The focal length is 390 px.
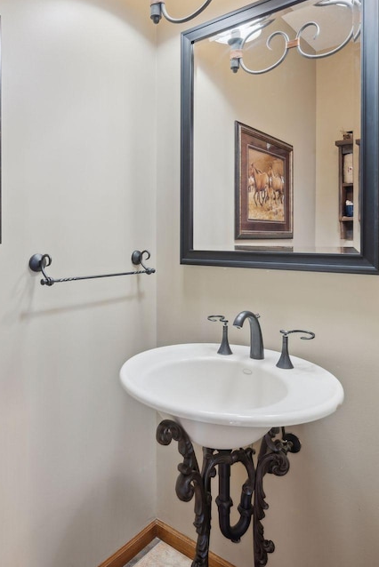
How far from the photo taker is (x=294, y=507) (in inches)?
55.7

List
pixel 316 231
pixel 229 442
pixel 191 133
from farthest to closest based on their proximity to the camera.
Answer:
pixel 191 133 → pixel 316 231 → pixel 229 442

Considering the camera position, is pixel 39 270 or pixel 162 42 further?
pixel 162 42

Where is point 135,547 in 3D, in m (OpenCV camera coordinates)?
(-0.22, 1.04, 1.69)

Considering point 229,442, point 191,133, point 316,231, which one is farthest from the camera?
point 191,133

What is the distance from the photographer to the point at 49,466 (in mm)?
1324

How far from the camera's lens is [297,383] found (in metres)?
1.15

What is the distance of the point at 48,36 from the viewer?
3.81ft

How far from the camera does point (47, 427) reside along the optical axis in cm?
131

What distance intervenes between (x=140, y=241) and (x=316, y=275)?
70 cm

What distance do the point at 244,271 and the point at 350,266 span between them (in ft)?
1.19

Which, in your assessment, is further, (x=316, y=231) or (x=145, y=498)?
(x=145, y=498)

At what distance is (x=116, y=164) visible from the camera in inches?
57.2

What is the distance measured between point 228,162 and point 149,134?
389 millimetres

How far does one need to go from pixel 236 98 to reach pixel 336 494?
1341 mm

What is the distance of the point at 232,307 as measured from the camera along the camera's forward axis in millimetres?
1482

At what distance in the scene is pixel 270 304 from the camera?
139cm

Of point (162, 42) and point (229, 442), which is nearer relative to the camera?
point (229, 442)

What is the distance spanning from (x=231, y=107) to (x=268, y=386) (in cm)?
97

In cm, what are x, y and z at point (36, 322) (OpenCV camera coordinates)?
(-49, 12, 124)

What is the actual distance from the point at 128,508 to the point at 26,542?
469 mm

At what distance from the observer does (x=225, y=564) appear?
1607 millimetres

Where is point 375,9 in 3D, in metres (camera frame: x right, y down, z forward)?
(0.52, -0.76, 1.06)
